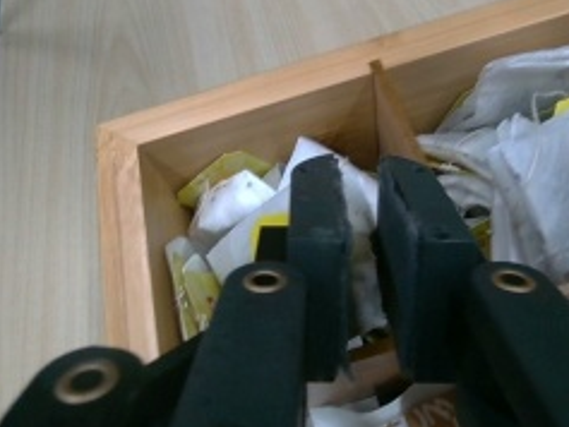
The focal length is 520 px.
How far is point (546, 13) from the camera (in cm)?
14.1
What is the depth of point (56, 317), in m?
0.199
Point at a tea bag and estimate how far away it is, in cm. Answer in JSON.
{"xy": [526, 80], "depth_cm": 13.7}
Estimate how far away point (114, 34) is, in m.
0.274
